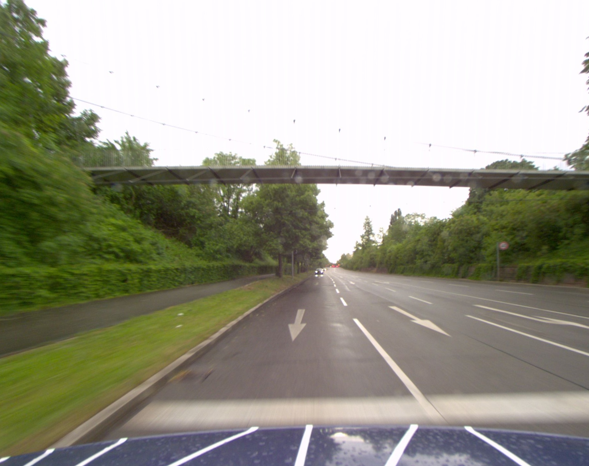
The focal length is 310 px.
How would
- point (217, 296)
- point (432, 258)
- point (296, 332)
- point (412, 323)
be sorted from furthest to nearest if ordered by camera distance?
point (432, 258) → point (217, 296) → point (412, 323) → point (296, 332)

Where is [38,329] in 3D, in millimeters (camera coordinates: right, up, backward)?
(-5961, -2278, -7333)

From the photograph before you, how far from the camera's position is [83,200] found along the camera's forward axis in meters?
10.9

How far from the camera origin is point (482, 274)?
2534 centimetres

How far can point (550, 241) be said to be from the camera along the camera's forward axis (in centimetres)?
2048

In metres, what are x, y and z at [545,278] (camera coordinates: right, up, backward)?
(15.82, -2.83, -18.51)

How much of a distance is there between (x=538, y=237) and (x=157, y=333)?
24563mm

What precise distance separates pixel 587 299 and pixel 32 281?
21.0 metres

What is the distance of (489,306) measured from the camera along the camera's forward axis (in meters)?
11.4

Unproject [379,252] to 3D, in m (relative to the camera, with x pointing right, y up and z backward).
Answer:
(19.71, -4.73, -70.65)

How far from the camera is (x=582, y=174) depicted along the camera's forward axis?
664 inches

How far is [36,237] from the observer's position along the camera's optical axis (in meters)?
11.1

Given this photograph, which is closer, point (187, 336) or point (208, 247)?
point (187, 336)

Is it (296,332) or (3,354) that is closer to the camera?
(3,354)

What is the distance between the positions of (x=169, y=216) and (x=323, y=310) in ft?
69.3

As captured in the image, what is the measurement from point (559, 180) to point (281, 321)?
18.3 m

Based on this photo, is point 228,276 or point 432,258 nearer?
point 228,276

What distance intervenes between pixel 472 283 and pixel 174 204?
2695 centimetres

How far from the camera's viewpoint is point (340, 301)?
14.7 meters

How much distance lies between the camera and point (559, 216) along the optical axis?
2033 cm

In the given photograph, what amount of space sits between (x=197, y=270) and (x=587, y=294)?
70.3ft

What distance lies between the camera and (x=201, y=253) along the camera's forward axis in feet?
86.1

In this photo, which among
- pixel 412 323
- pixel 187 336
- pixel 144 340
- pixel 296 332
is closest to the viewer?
pixel 144 340
